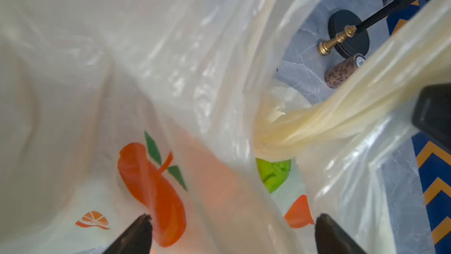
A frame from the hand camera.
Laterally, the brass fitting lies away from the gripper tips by nineteen centimetres right.
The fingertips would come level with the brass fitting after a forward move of thirty-seven centimetres.
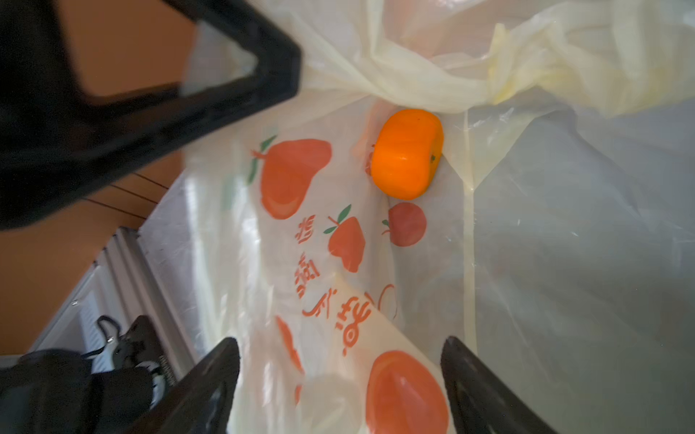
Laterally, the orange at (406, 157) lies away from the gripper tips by six centimetres right.
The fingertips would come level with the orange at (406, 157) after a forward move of fifteen centimetres.
